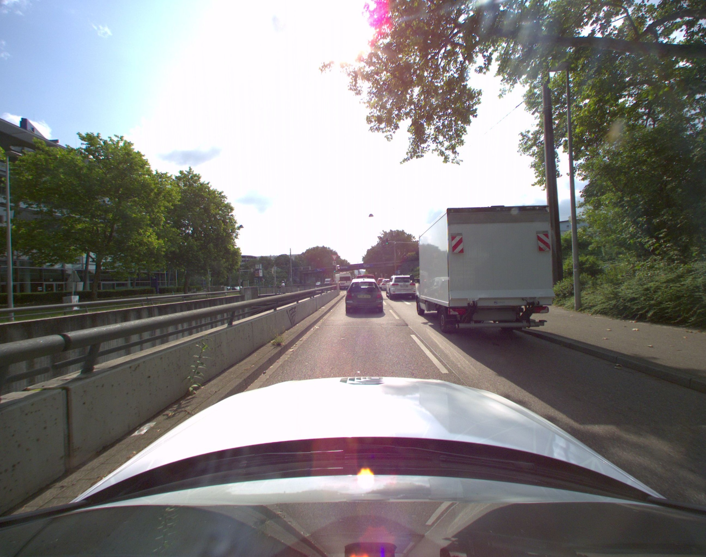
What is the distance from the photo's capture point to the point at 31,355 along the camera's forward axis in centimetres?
793

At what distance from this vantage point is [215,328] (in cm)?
449

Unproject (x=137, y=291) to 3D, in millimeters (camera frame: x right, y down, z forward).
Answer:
(-31271, 2122, 37458)

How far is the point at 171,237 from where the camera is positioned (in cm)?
2793

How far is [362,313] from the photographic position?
11.8 meters

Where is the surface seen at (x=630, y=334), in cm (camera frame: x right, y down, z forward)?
(587, 123, 569)

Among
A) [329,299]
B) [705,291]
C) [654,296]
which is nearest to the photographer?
[705,291]

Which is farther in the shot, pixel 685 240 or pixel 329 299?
pixel 329 299

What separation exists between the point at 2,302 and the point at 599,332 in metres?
40.7

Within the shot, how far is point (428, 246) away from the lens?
7.87 m

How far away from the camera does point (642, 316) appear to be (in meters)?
7.25

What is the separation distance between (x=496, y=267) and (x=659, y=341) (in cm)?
314

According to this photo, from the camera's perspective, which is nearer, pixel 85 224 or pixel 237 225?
pixel 85 224

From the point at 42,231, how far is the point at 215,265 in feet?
51.2

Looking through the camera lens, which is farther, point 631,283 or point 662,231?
point 662,231

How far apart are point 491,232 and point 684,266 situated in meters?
4.81

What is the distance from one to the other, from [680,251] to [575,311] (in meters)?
2.93

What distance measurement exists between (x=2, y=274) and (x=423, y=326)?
6009 cm

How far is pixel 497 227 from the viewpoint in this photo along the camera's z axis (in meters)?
6.51

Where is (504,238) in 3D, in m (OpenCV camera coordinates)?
(3.60, -0.93, 6.51)

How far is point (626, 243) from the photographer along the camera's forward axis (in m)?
8.24

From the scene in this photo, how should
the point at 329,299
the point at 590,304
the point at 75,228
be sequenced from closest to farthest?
the point at 590,304 < the point at 329,299 < the point at 75,228

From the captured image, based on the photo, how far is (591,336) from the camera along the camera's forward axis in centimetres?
582
